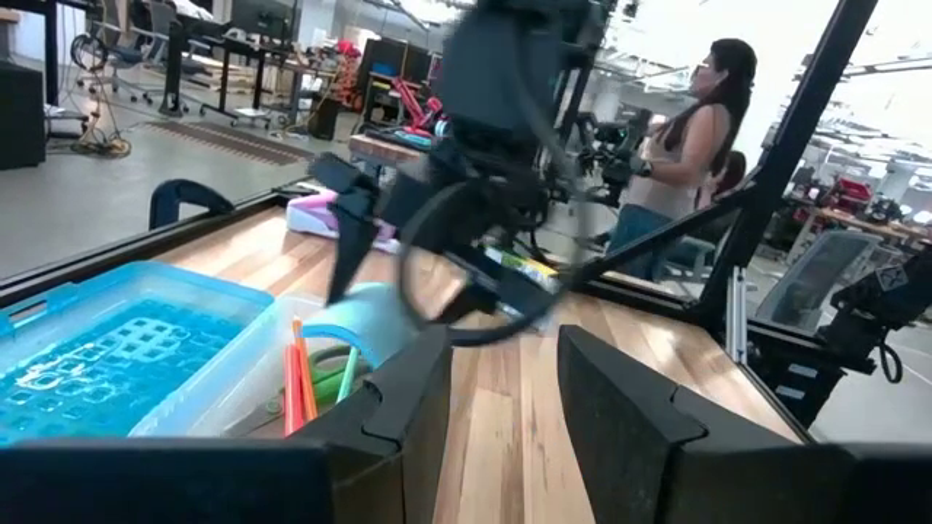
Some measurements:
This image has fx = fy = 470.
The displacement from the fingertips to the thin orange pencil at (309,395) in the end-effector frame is 12.2 cm left, 14.1 cm down and 18.0 cm forward.
